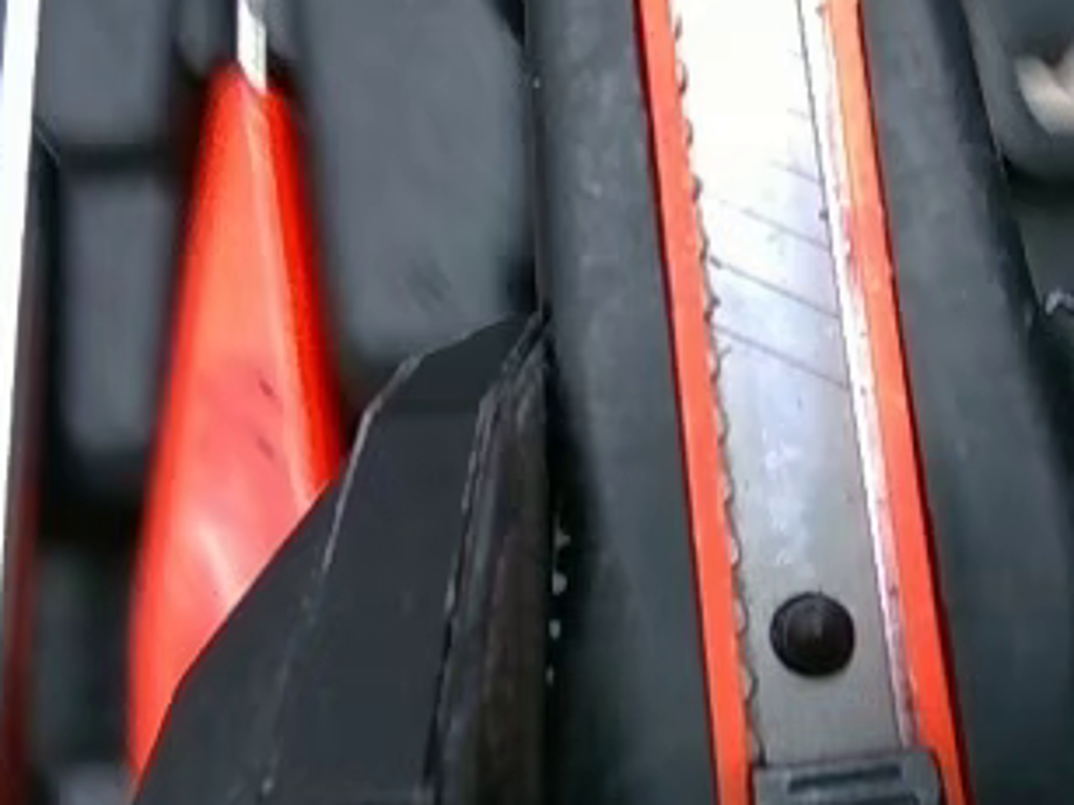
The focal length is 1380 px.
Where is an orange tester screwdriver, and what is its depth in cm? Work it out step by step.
Position in the image: (253, 418)
Opposite edges: (177, 328), (329, 349)
Apparent span = √((329 − 177)² + (349 − 328)²) = 153 px
Real span ≈ 1.2 cm
Depth = focal length × real span ÷ apparent span = 1380 × 1.2 ÷ 153 = 10.8 cm
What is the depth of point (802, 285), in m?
0.094
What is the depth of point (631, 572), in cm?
8.5
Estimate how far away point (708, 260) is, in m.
0.094
